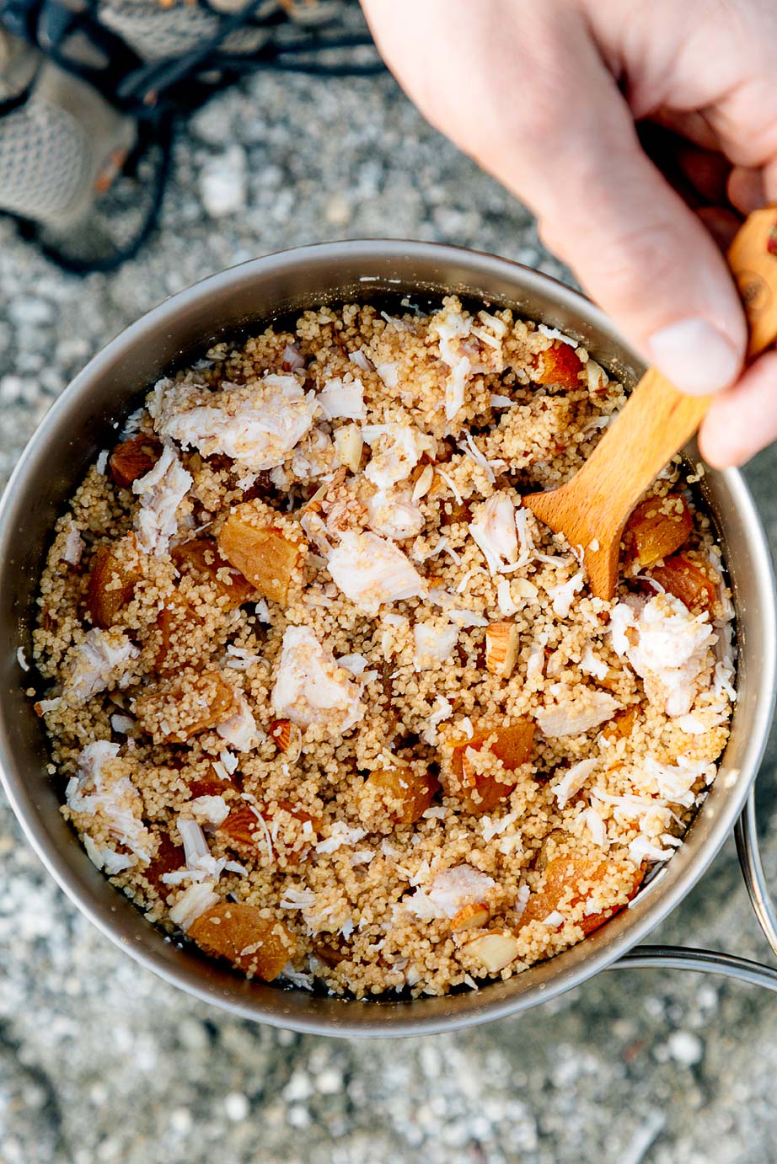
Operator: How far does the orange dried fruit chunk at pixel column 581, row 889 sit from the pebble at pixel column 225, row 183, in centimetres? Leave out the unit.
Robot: 18.8
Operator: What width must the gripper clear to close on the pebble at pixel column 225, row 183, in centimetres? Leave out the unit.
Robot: 1.1
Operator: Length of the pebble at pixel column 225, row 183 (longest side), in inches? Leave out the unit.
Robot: 0.7
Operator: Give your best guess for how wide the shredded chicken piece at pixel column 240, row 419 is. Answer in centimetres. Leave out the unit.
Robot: 1.6
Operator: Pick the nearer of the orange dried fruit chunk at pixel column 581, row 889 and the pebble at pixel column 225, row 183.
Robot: orange dried fruit chunk
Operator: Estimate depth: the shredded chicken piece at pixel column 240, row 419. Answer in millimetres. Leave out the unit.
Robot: 296
